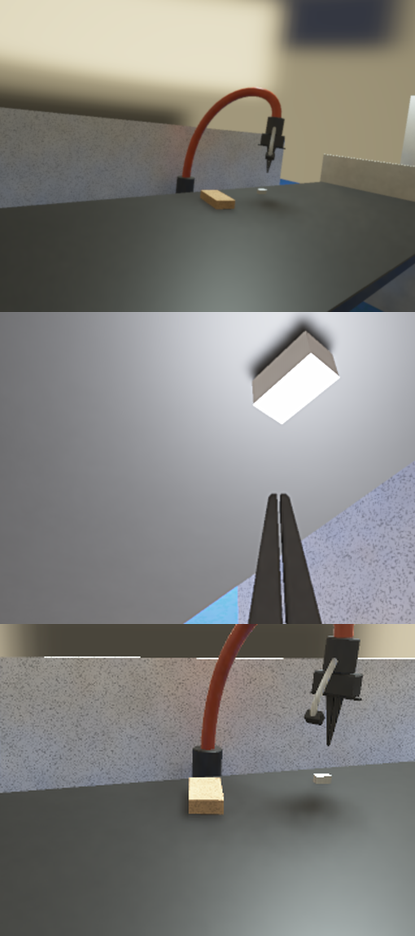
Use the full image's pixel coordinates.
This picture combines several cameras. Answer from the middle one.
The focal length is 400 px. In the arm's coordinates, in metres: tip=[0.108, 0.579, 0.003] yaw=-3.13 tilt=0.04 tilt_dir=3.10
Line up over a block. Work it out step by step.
Block: pixel (294, 377)
Going straight down, the gripper lands at: (260, 328)
Offset right in the picture ≈ 0.015 m
Offset up in the picture ≈ -0.015 m
Picture right, in the arm's axes = (cos(yaw), sin(yaw)) = (cos(-3.13), sin(-3.13)) = (-1.000, -0.012)
Picture up, in the arm's axes = (-sin(yaw), cos(yaw)) = (0.012, -1.000)
Move = offset right × picture right + offset up × picture up = 0.015 × (-1.000, -0.012) + (-0.015) × (0.012, -1.000) = (-0.015, 0.015) m
Goal = tip + move = (0.108, 0.579) + (-0.015, 0.015) = (0.093, 0.594) m
Distance to move = √((-0.015)² + 0.015²) = 0.021 m
Lined up before moving (within 0.02 m)? 0.021 ≥ 0.02, so no
